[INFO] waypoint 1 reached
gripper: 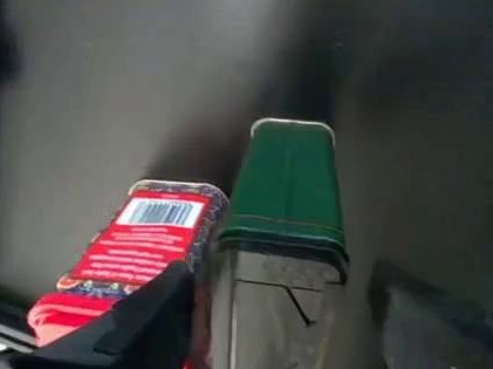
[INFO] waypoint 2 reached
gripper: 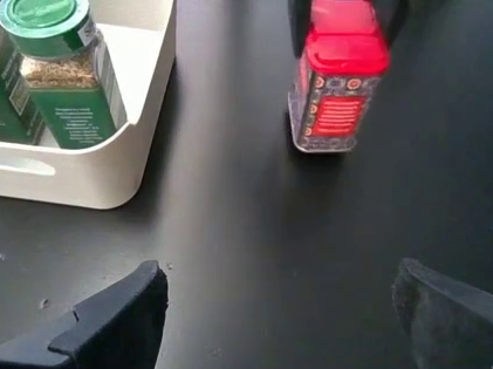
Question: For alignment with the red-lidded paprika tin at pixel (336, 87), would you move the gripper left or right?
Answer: Right

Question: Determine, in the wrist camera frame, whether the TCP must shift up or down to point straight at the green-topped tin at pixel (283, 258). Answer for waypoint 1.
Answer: Up

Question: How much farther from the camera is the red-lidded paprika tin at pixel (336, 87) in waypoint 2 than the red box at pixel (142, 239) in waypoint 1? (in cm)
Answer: 9.9 centimetres

